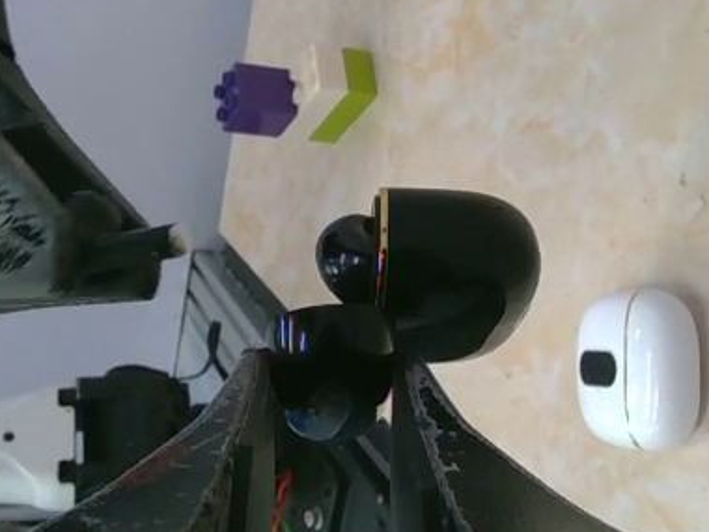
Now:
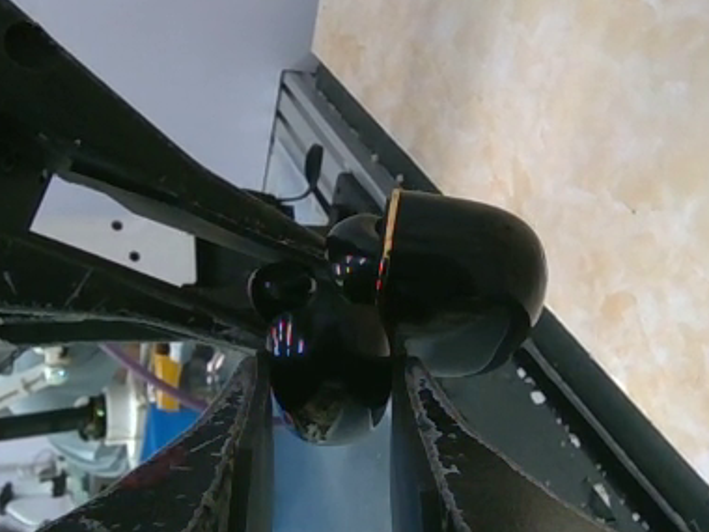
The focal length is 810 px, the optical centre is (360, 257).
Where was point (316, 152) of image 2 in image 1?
[215, 329]
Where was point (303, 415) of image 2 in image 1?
on the gripper
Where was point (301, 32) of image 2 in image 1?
[208, 217]
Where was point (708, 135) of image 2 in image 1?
[565, 297]
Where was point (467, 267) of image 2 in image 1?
moved
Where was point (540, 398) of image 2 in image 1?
out of view
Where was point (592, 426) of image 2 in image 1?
out of view
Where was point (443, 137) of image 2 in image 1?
hidden
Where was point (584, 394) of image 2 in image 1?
out of view
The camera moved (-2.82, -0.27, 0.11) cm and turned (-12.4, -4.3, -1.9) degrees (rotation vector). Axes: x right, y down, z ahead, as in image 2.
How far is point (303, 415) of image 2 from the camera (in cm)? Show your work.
In image 1: it moves with the camera, so can't triangulate
Estimated depth ≈ 13.1 cm
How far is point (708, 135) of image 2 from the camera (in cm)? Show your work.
In image 1: (565, 297)
Lens distortion: small
Corrected for the turn = (565, 297) rotated by (12.4, 4.3, 1.9) degrees = (636, 127)
Disparity in x = 636 - 708 = -72 px
Pixels from centre = 636 - 360 = 276 px
Depth = (focal length · move right - pixels from centre · move ahead) / disparity = (810 · (-2.82) - 276 · 0.11) / (-72) = (-2284.2 - 30.36) / (-72) = -2314.56 / (-72) = 32.1 cm
